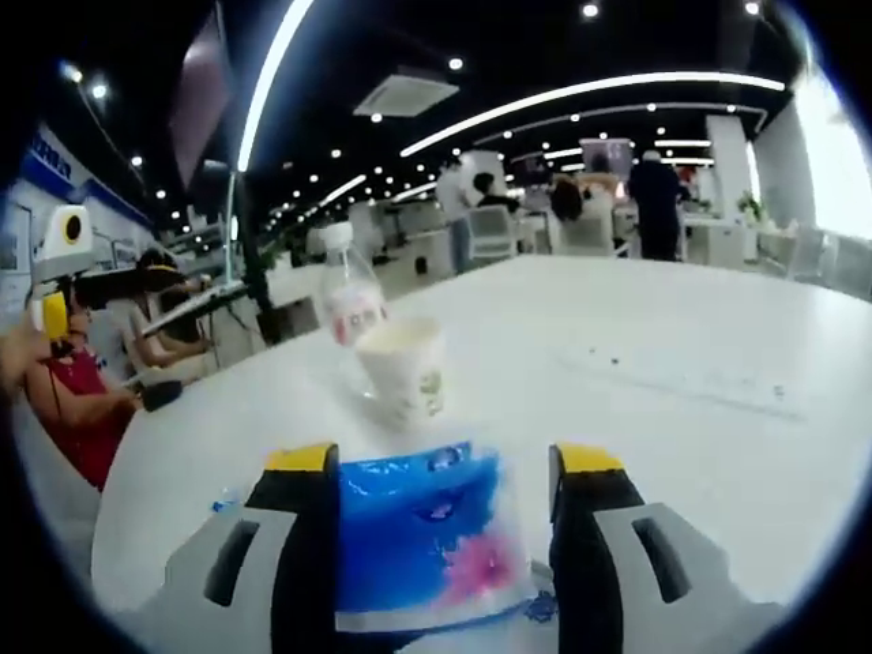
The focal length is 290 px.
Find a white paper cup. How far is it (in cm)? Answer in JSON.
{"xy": [401, 353], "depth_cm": 19.5}
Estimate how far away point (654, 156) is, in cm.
149.6
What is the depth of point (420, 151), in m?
4.54
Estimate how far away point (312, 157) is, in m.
3.93
